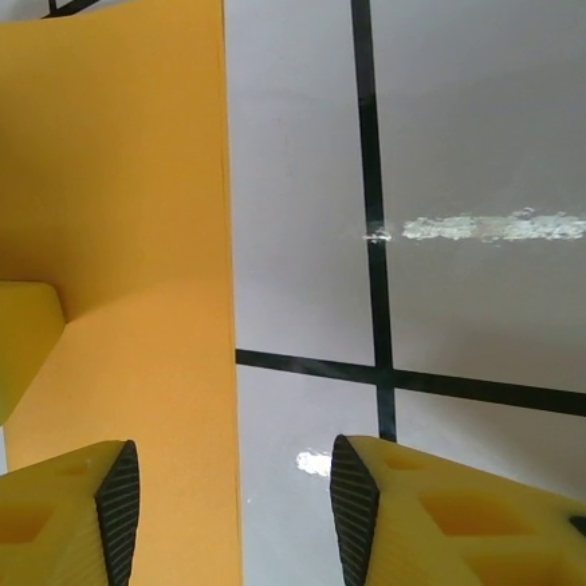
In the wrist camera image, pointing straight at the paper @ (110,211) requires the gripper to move up.
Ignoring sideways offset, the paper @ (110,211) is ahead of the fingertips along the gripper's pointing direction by 7 cm.
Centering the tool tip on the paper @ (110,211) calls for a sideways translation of 3 cm to the left.
